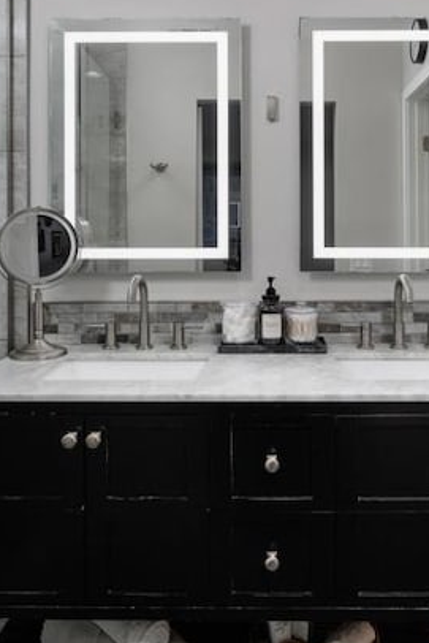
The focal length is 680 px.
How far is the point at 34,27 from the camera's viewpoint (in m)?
2.15

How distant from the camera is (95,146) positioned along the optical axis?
216cm

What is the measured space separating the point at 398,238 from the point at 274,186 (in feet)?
1.40

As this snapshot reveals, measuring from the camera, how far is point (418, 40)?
6.69ft

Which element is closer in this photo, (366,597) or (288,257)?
(366,597)

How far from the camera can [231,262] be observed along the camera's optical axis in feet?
7.13

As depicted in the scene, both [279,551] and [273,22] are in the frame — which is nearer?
[279,551]

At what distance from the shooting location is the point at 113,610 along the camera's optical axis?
168 cm

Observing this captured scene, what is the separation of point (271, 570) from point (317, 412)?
1.22 feet

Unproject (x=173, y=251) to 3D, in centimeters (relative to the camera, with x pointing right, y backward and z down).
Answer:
(-13, -218, -24)

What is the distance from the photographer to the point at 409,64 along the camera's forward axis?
2.05 m

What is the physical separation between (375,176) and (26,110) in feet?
3.76

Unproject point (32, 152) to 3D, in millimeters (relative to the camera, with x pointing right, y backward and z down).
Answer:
(-586, -2213, -559)

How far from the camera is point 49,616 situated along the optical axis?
1.68 metres

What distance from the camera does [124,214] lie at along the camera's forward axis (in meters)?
2.18

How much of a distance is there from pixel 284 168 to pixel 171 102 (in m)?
0.42

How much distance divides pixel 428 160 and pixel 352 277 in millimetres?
445

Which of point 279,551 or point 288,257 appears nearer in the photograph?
point 279,551

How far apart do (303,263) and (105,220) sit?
646 millimetres

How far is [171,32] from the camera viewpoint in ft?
6.83

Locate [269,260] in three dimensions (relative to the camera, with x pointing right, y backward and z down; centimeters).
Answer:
(18, -219, -21)
